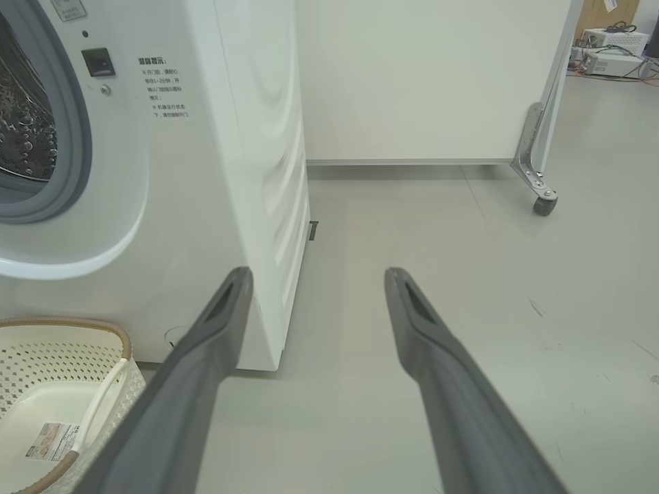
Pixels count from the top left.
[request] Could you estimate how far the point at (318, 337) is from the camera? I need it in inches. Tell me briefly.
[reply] Somewhere near 24.2 inches.
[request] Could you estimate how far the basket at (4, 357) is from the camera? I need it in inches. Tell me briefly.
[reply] Somewhere near 18.4 inches.
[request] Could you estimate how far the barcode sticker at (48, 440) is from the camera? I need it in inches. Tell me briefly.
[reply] Somewhere near 17.6 inches.
